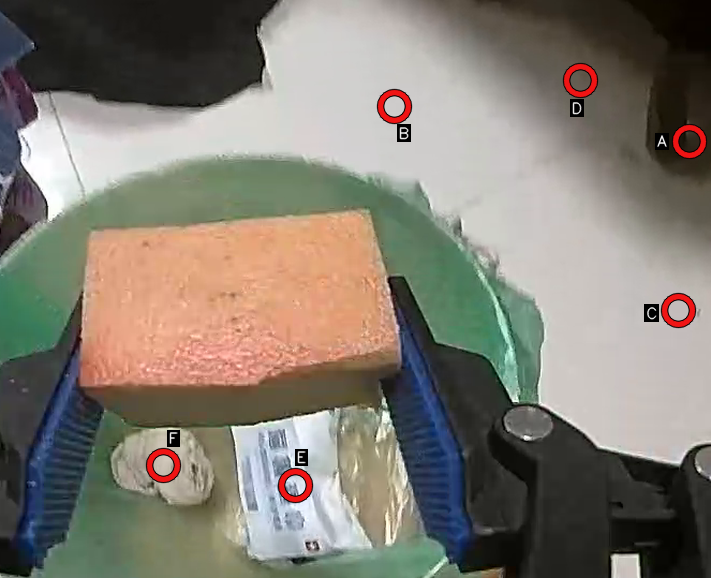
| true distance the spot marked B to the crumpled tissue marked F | 79.1 cm. |
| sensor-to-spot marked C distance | 82.7 cm. |
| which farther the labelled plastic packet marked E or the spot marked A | The spot marked A. |
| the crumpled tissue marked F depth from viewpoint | 36.0 cm. |
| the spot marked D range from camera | 106.5 cm. |
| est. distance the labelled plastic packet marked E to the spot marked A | 94.1 cm. |
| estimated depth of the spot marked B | 102.5 cm. |
